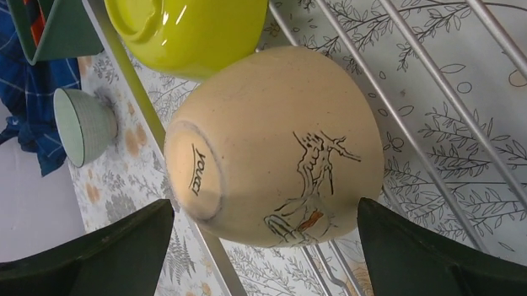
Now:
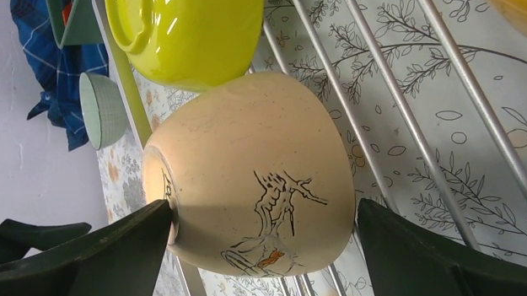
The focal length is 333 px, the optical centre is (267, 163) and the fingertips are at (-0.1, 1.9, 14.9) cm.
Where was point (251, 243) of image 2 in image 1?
[294, 205]
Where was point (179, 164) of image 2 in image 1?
[217, 133]
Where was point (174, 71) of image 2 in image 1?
[180, 57]
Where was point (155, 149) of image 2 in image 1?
[187, 123]
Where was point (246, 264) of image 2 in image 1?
[287, 228]
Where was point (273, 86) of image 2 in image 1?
[293, 56]
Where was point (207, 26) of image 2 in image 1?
[218, 7]
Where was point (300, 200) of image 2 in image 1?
[337, 158]
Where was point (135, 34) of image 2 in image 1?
[144, 19]
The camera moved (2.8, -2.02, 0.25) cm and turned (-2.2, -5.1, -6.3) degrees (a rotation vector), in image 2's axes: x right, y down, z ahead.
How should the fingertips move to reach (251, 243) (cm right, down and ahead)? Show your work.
Match in image 1: (294, 205)
Lens distortion: small
Corrected for the turn = (294, 205) rotated by (2.2, 5.1, 6.3) degrees = (320, 197)
Parallax in x = 320 - 251 = 69 px
Pixels from centre = 320 - 267 = 53 px
Depth = (focal length * move right - pixels from centre * move ahead) / parallax = (333 * 2.8 - 53 * 0.25) / 69 = (932.4 - 13.25) / 69 = 919.15 / 69 = 13.3 cm
Right of the camera = (x - centre x) * depth / focal length = (251 - 267) * 13.3 / 333 = -0.6 cm
Down from the camera = (y - centre y) * depth / focal length = (243 - 163) * 13.3 / 333 = 3.2 cm
Offset = (right, down, depth) - fingertips = (-0.6, 3.2, 13.3) - (-0.1, 1.9, 14.9) = (-0.5, 1.3, -1.6) cm
Between the fingers? yes
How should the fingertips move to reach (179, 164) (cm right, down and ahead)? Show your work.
Match in image 1: (217, 133)
Lens distortion: small
Corrected for the turn = (217, 133) rotated by (2.2, 5.1, 6.3) degrees = (251, 117)
Parallax in x = 251 - 179 = 72 px
Pixels from centre = 251 - 267 = -16 px
Depth = (focal length * move right - pixels from centre * move ahead) / parallax = (333 * 2.8 - (-16) * 0.25) / 72 = (932.4 - (-4)) / 72 = 936.4 / 72 = 13.0 cm
Right of the camera = (x - centre x) * depth / focal length = (179 - 267) * 13.0 / 333 = -3.4 cm
Down from the camera = (y - centre y) * depth / focal length = (164 - 163) * 13.0 / 333 = 0.0 cm
Offset = (right, down, depth) - fingertips = (-3.4, 0.0, 13.0) - (-0.1, 1.9, 14.9) = (-3.3, -1.9, -1.9) cm
Between the fingers? no
